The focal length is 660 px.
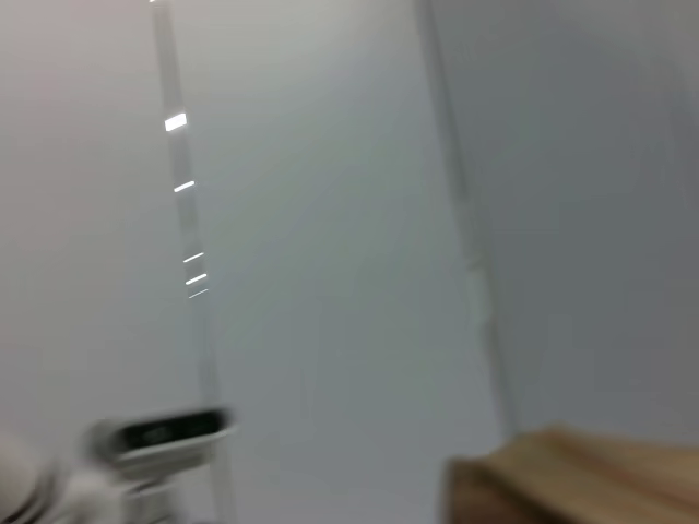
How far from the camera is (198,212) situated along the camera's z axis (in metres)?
0.866

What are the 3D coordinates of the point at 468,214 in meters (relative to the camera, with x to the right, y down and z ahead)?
(0.151, -0.067, 0.900)

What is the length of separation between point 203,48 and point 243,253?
0.288 m

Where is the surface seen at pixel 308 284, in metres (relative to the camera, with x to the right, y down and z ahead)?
(-0.065, 0.028, 0.881)

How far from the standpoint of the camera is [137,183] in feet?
2.808

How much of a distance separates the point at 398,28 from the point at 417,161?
0.202 m

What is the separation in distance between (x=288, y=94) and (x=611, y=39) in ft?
1.398

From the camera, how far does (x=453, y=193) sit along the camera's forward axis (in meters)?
0.932

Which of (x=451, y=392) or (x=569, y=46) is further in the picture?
(x=451, y=392)

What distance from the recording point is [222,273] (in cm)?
86.2

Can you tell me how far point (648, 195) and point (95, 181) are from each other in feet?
2.123

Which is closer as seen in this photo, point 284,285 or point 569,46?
point 569,46

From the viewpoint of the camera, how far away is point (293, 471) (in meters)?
0.841

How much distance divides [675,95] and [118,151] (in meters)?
0.648

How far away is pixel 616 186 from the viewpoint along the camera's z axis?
0.704 meters

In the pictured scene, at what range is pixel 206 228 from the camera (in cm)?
86.6

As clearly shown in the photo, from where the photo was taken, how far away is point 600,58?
2.312 ft

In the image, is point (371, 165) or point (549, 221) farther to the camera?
point (371, 165)

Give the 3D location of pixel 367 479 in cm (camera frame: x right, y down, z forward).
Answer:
(1.4, 27.9, 85.6)

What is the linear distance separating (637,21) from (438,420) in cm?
53.0

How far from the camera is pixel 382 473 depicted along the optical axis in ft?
2.822
